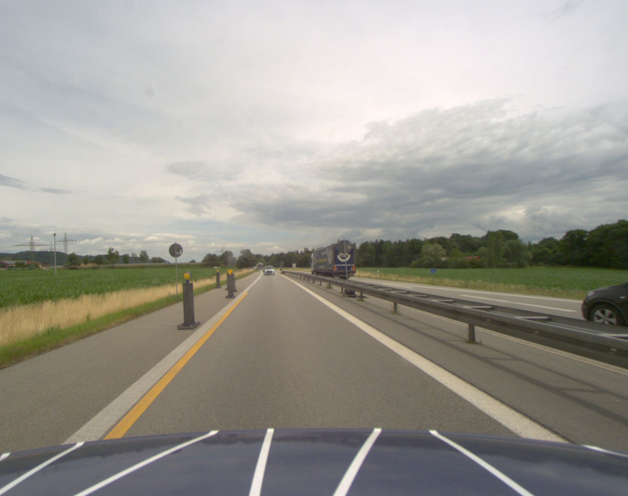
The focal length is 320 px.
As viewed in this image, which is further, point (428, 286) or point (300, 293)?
point (428, 286)

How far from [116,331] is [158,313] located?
3.58m

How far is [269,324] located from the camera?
8935 millimetres

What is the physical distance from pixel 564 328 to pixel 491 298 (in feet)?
24.3

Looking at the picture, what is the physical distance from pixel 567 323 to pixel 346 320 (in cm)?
637

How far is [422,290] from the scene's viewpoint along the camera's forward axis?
22168mm

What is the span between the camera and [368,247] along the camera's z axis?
34041 mm

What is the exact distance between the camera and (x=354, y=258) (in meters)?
33.9

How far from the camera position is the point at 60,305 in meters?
18.8

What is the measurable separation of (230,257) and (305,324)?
4289 cm

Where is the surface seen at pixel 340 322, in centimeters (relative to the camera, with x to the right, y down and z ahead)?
(70, 215, 913)

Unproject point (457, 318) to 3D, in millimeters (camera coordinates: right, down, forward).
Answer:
(2779, 1415, 6610)

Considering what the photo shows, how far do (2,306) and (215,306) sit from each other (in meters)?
16.6

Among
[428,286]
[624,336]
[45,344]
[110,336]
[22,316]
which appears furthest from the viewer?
[428,286]

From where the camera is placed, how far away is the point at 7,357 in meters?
4.93

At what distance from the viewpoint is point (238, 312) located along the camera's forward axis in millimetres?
11268

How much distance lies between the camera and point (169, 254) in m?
15.7

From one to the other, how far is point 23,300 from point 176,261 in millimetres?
15325

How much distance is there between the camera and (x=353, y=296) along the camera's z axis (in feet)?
53.7

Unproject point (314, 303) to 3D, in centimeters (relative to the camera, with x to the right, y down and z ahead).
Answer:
(-6, 241, 1366)

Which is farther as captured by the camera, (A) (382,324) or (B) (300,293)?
(B) (300,293)

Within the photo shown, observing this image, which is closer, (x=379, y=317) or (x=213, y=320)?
(x=213, y=320)

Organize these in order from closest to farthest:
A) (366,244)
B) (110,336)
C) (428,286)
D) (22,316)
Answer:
(110,336) < (22,316) < (428,286) < (366,244)
